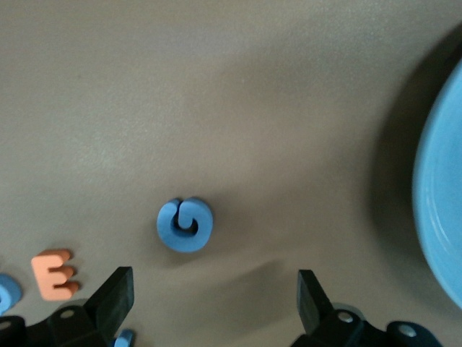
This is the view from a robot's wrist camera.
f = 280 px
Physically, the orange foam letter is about 33 mm in length.
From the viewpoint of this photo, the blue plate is 144 mm away.
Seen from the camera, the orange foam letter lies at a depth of 174 mm.
